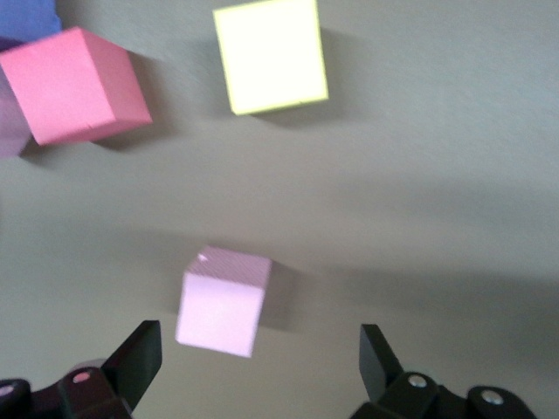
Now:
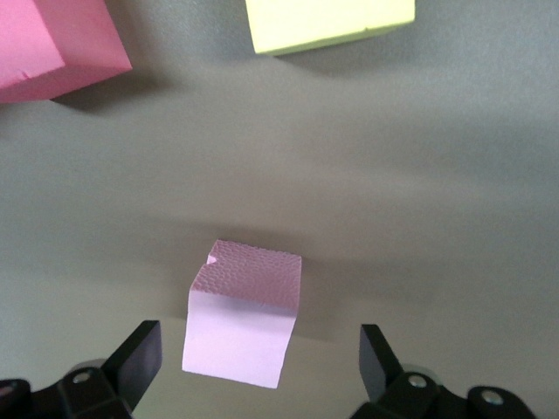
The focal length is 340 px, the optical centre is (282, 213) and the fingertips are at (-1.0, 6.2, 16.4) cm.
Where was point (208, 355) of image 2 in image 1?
[197, 327]
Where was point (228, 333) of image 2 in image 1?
[212, 308]
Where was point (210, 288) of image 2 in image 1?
[200, 273]
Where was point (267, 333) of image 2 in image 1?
[242, 308]
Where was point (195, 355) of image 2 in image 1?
[187, 327]
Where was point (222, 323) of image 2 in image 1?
[208, 300]
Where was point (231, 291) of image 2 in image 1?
[215, 275]
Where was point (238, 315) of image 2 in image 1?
[219, 293]
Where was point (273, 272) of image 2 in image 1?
[248, 266]
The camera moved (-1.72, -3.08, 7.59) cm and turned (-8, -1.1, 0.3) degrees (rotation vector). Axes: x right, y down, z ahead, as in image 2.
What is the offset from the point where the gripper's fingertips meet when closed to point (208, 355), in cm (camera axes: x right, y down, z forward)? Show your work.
Same point in image 1: (197, 327)
Lens distortion: small
With the camera's turn undone = (197, 327) rotated by (8, 1.1, -0.3) degrees = (207, 276)
Shift in y = 276 - 355 = -79 px
Pixels from centre = 276 - 213 = 63 px
Depth = (focal length · move down - pixels from centre · move ahead) / shift = (340 · (-3.08) - 63 · 7.59) / (-79) = (-1047.2 - 478.17) / (-79) = -1525.37 / (-79) = 19.3 cm
Right of the camera = (x - centre x) · depth / focal length = (208 - 282) · 19.3 / 340 = -4.2 cm
Down from the camera = (y - centre y) · depth / focal length = (355 - 213) · 19.3 / 340 = 8.1 cm
Offset = (right, down, depth) - fingertips = (-4.2, 8.1, 19.3) - (-1.0, 6.2, 16.4) = (-3.2, 1.9, 2.9) cm
Would closing now pinch that exact spot? no
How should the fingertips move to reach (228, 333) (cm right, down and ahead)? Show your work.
Same point in image 1: (212, 308)
Lens distortion: small
With the camera's turn undone = (212, 308) rotated by (8, 1.1, -0.3) degrees = (221, 259)
Shift in y = 259 - 333 = -74 px
Pixels from centre = 259 - 213 = 46 px
Depth = (focal length · move down - pixels from centre · move ahead) / shift = (340 · (-3.08) - 46 · 7.59) / (-74) = (-1047.2 - 349.14) / (-74) = -1396.34 / (-74) = 18.9 cm
Right of the camera = (x - centre x) · depth / focal length = (228 - 282) · 18.9 / 340 = -3.0 cm
Down from the camera = (y - centre y) · depth / focal length = (333 - 213) · 18.9 / 340 = 6.7 cm
Offset = (right, down, depth) - fingertips = (-3.0, 6.7, 18.9) - (-1.0, 6.2, 16.4) = (-2.0, 0.5, 2.5) cm
Would closing now pinch that exact spot? no
